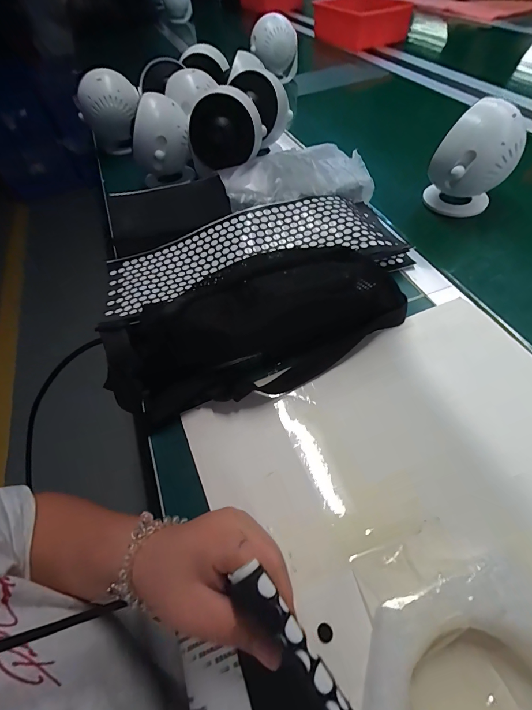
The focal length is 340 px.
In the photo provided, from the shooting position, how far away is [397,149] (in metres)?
1.170

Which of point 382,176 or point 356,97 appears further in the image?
point 382,176

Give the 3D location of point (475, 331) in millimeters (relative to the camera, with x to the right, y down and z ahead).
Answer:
(221, -25, 358)

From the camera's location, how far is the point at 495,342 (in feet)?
1.130

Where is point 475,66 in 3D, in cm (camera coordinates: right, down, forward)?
(92.0, -127.0, 149.2)

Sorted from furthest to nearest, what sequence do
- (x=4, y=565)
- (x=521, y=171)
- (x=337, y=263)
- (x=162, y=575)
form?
1. (x=521, y=171)
2. (x=337, y=263)
3. (x=4, y=565)
4. (x=162, y=575)

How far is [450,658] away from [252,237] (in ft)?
1.437

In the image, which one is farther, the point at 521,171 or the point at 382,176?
the point at 382,176

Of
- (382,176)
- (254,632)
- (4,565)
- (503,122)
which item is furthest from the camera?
(382,176)

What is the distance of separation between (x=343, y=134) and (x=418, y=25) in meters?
0.686

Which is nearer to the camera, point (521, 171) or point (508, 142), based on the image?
point (508, 142)

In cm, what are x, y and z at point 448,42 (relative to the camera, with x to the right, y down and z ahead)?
(75.8, -129.7, 140.8)

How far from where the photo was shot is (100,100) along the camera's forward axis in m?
0.625

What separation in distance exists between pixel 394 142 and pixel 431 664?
134.0 centimetres

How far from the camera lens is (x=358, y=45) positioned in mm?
1026

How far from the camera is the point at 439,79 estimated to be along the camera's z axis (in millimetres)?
994

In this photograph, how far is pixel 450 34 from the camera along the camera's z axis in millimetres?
1381

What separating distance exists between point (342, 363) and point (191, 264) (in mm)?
237

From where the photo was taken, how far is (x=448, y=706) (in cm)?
20.8

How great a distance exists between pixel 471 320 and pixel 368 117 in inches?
38.26

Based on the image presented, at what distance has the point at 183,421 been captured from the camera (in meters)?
0.329

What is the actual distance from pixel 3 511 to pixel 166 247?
34.3cm

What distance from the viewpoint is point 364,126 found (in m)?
1.070
